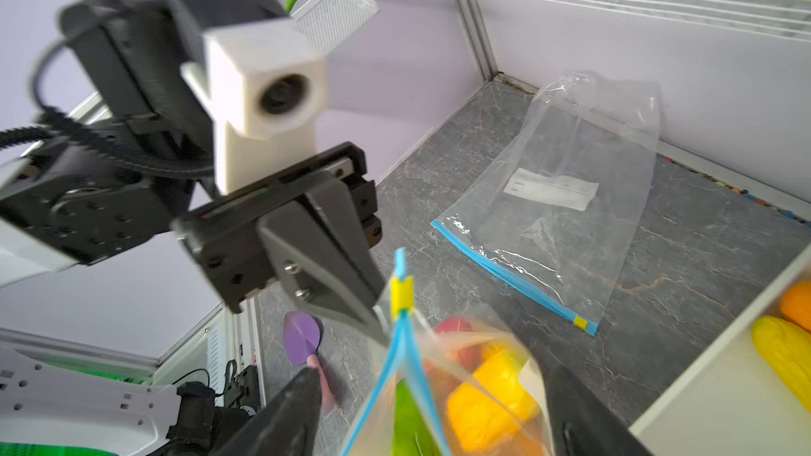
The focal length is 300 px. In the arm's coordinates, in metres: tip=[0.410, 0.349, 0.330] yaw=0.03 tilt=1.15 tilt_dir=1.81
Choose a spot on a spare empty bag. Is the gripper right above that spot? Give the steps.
Spare empty bag: at (557, 215)
Going straight down, the gripper lands at: (555, 438)
Gap right in the image ≈ 0.062 m
Gap up in the image ≈ 0.251 m
Image right, in the arm's axes = (cos(yaw), sin(yaw)) = (cos(0.03), sin(0.03)) = (1.000, 0.030)
Image up, in the arm's axes = (-sin(yaw), cos(yaw)) = (-0.030, 1.000)
Move = gap right × image right + gap up × image up = 0.062 × (1.000, 0.030) + 0.251 × (-0.030, 1.000) = (0.054, 0.253) m
New position = tip + move = (0.410, 0.349) + (0.054, 0.253) = (0.464, 0.602) m
Length of the move = √(0.054² + 0.253²) = 0.259 m
Lined up (within 0.02 m)? 0.259 ≥ 0.02, so no
